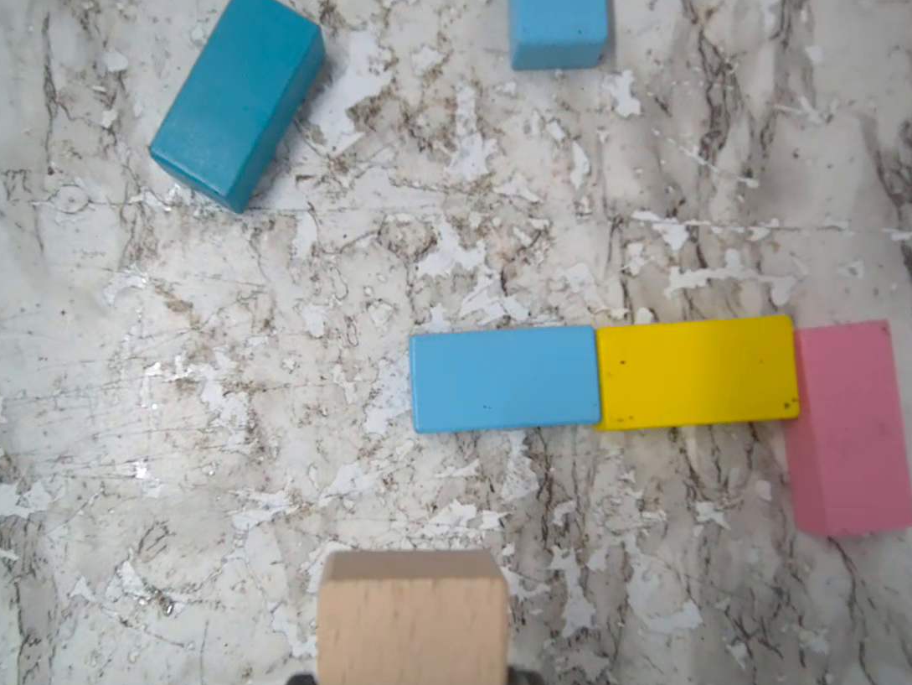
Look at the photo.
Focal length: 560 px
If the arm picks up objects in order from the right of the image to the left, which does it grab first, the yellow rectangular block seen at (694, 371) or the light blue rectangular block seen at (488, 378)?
the yellow rectangular block
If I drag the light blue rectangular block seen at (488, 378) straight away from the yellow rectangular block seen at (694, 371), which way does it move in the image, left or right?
left
